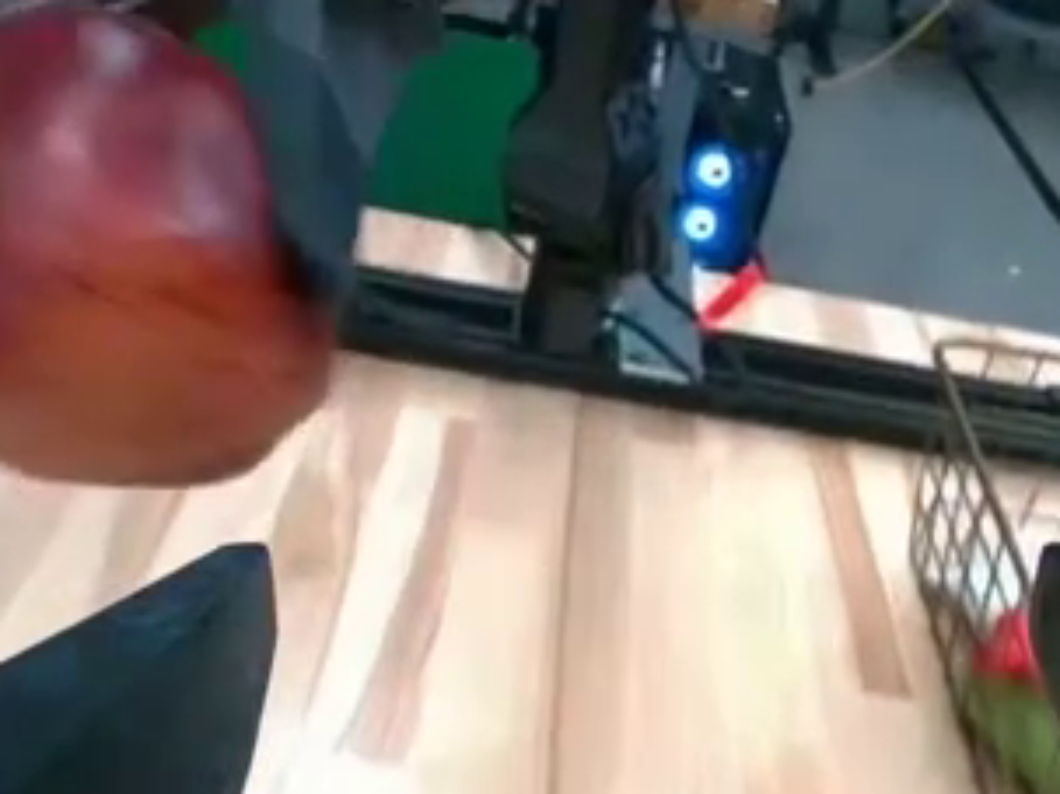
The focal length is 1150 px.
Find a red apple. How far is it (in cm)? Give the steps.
Position in the image: (78, 327)
Edge pixels: (76, 12), (76, 480)
Apparent size = 480 − 12 = 468 px
Real size ≈ 6.1 cm
Distance from the camera = focal length × real size / apparent size = 1150 × 6.1 / 468 = 15.0 cm
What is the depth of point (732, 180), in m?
2.161
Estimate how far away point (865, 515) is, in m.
0.631
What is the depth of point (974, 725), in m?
0.507
